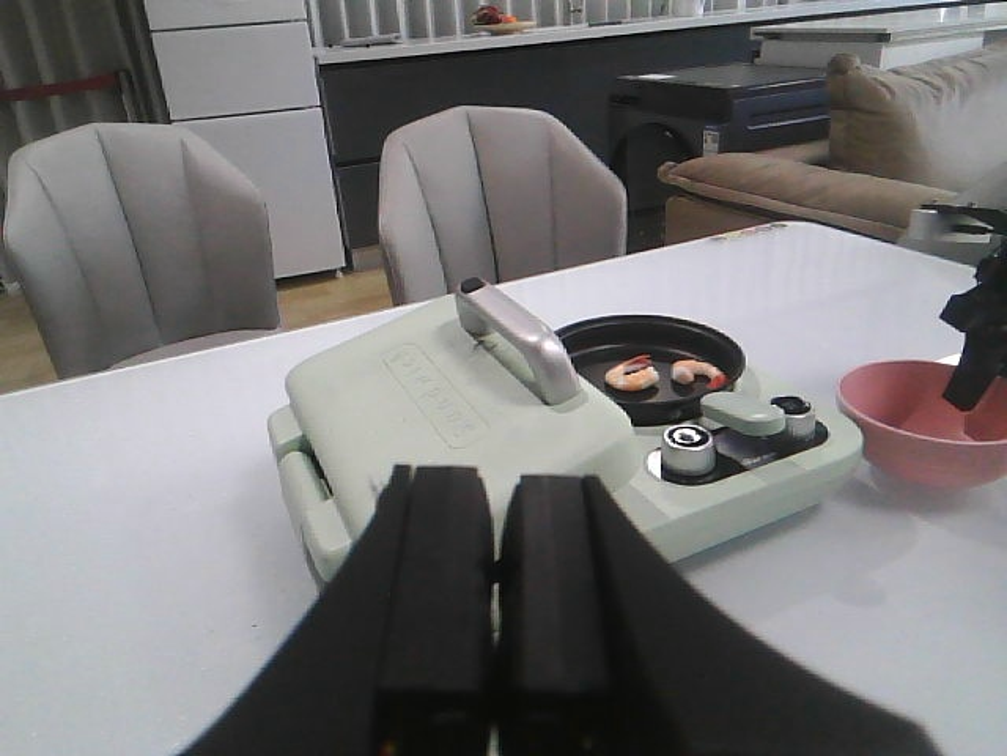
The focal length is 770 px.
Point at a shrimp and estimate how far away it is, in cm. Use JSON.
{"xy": [634, 374], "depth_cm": 61.2}
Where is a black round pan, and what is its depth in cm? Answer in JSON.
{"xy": [603, 342], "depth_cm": 67.8}
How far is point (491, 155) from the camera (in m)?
1.49
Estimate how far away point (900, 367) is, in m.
0.61
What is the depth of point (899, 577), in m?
0.48
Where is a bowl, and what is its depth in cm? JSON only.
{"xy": [924, 441], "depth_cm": 50.3}
